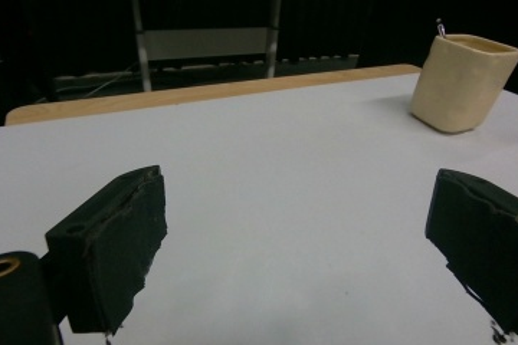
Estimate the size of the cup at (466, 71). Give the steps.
Real span: about 14.0 cm
Edges: (444, 131), (479, 38)
Span in the image = sqrt((479 - 444)^2 + (131 - 38)^2) = 99 px
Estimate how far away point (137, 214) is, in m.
0.080
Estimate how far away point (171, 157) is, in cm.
32.3
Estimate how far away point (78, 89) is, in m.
1.798
